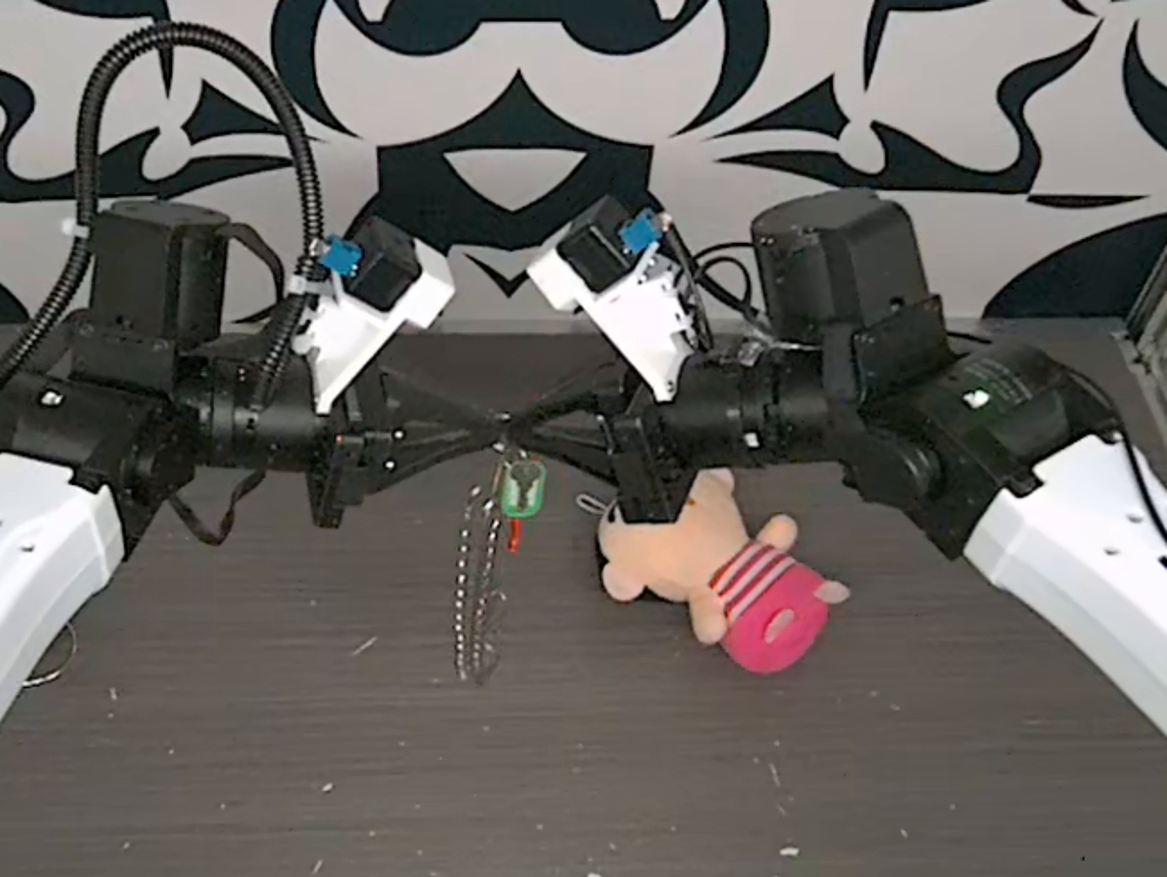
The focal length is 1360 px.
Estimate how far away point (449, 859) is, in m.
0.925
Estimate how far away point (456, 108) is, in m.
1.115
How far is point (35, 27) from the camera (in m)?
1.050
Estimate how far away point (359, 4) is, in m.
1.044
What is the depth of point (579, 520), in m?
1.103
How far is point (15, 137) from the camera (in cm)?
113.0
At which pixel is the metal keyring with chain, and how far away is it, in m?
(478, 532), 0.791 m
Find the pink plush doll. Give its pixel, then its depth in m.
(747, 595), 0.987 m
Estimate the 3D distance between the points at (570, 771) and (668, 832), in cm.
8.0
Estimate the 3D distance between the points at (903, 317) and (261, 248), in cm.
29.5
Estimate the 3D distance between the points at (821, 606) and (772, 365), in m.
0.389
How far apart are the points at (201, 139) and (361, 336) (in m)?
0.549
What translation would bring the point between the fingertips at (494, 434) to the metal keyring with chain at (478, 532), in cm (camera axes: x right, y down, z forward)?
-0.8, 5.6, 5.9
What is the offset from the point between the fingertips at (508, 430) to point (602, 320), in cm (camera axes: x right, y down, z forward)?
4.0, -4.9, -8.7
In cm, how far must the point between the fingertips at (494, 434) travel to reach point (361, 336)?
10.9
